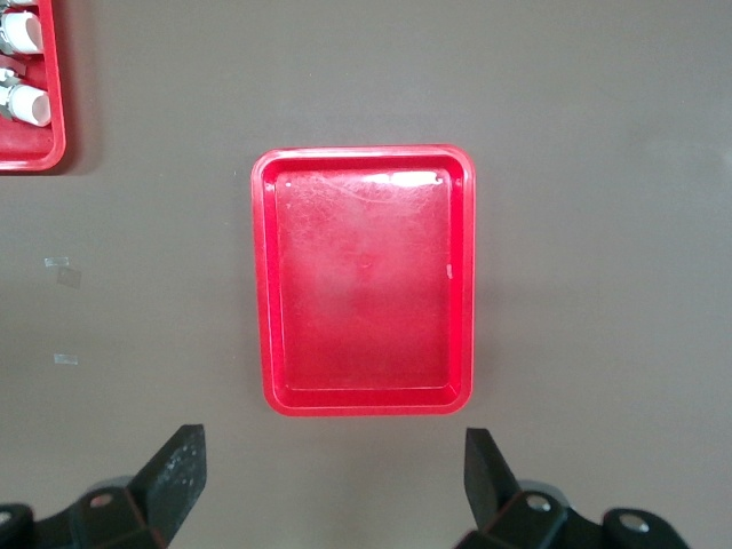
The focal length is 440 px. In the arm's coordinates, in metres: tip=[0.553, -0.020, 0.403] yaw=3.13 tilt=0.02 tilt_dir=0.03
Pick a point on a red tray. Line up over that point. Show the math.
Red tray: pixel (364, 281)
Going straight down, the gripper lands at: (365, 285)
Offset right in the image: about -0.001 m
Offset up in the image: about 0.005 m
Image right, in the arm's axes = (cos(yaw), sin(yaw)) = (cos(3.13), sin(3.13)) = (-1.000, 0.012)
Image up, in the arm's axes = (-sin(yaw), cos(yaw)) = (-0.012, -1.000)
Move = offset right * image right + offset up * image up = -0.001 * (-1.000, 0.012) + 0.005 * (-0.012, -1.000) = (0.001, -0.005) m
New position = tip + move = (0.553, -0.020) + (0.001, -0.005) = (0.554, -0.025) m
Length of the move = sqrt(0.001^2 + (-0.005)^2) = 0.005 m
Lined up already (within 0.02 m)? 0.005 < 0.02, so yes
